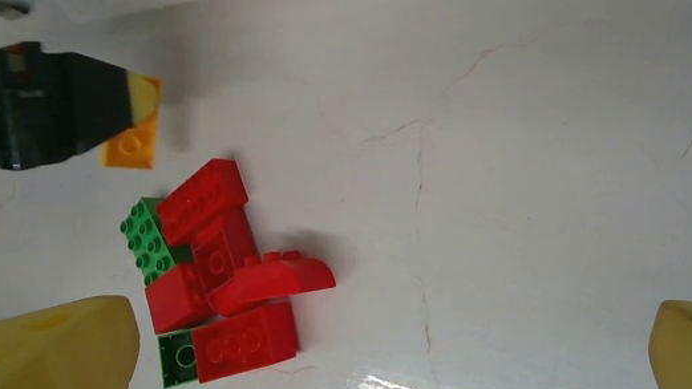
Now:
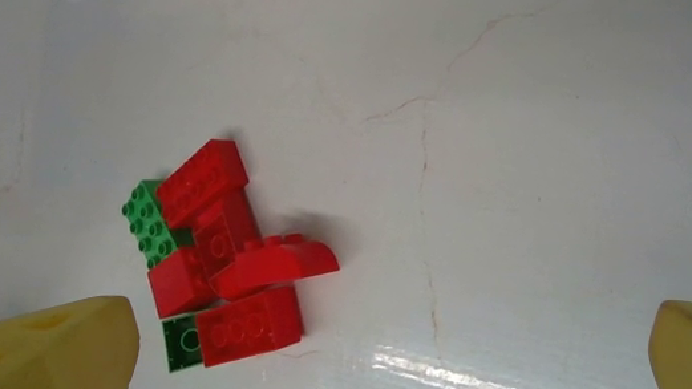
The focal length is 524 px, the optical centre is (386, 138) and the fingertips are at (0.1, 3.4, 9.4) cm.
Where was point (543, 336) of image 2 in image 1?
[532, 349]
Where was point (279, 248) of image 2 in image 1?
[278, 264]
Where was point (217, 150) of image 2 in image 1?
[218, 169]
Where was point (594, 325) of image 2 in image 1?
[581, 338]
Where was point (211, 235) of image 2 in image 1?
[211, 252]
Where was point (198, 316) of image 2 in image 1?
[194, 332]
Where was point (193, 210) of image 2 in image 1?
[192, 227]
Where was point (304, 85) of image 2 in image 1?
[305, 108]
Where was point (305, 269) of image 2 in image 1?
[302, 284]
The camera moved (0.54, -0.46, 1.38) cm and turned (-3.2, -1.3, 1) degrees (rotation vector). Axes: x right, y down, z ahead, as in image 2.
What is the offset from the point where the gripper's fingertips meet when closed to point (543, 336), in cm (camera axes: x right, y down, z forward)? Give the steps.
In image 1: (532, 349)
Lens distortion: small
With the camera's turn undone = (532, 349) rotated by (3.2, 1.3, -1) degrees = (545, 314)
Disparity in y = 314 - 336 = -22 px
Pixels from centre = 314 - 138 = 176 px
Depth = (focal length * move down - pixels from centre * move ahead) / disparity = (524 * (-0.46) - 176 * 1.38) / (-22) = (-241.04 - 242.88) / (-22) = -483.92 / (-22) = 22.0 cm
Right of the camera = (x - centre x) * depth / focal length = (543 - 386) * 22.0 / 524 = 6.6 cm
Down from the camera = (y - centre y) * depth / focal length = (336 - 138) * 22.0 / 524 = 8.3 cm
Offset = (right, down, depth) - fingertips = (6.6, 8.3, 22.0) - (0.1, 3.4, 9.4) = (6.5, 4.9, 12.6) cm
Between the fingers? no
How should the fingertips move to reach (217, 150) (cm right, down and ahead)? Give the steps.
In image 1: (218, 169)
Lens distortion: small
With the camera's turn undone = (218, 169) rotated by (3.2, 1.3, -1) degrees = (232, 142)
Disparity in x = 232 - 217 = 15 px
Pixels from centre = 232 - 386 = -154 px
Depth = (focal length * move right - pixels from centre * move ahead) / disparity = (524 * 0.54 - (-154) * 1.38) / 15 = (282.96 - (-212.52)) / 15 = 495.48 / 15 = 33.0 cm
Right of the camera = (x - centre x) * depth / focal length = (217 - 386) * 33.0 / 524 = -10.6 cm
Down from the camera = (y - centre y) * depth / focal length = (150 - 138) * 33.0 / 524 = 0.8 cm
Offset = (right, down, depth) - fingertips = (-10.6, 0.8, 33.0) - (0.1, 3.4, 9.4) = (-10.7, -2.6, 23.6) cm
Between the fingers? no
